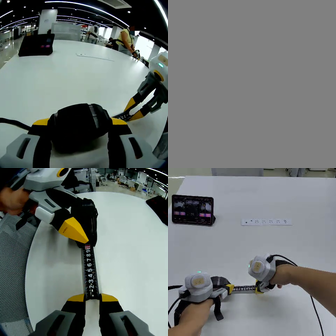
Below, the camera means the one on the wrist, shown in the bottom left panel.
[request] Give an estimate of the distance between the case seen at (87, 217) and the blade seen at (89, 273).
[reply] About 9.4 cm
[request] Along the viewing direction, how far away is the blade seen at (89, 273)?
[reply] About 11.6 cm
[request] How far does the case seen at (87, 217) lie from the point of view of this shot?
[reply] About 11.8 cm
[request] How far off is the spot at pixel (53, 292) from whoever took this picture?
[reply] About 13.1 cm
[request] Guess how far the spot at pixel (81, 261) is from the lens.
[reply] About 15.3 cm
[request] depth from camera for the spot at pixel (55, 252)
[reply] About 17.3 cm
[request] Does the spot at pixel (110, 225) appear deeper in the image than the spot at pixel (114, 286)?
[reply] Yep
[request] i need the depth for the spot at pixel (121, 274)
[reply] About 12.7 cm
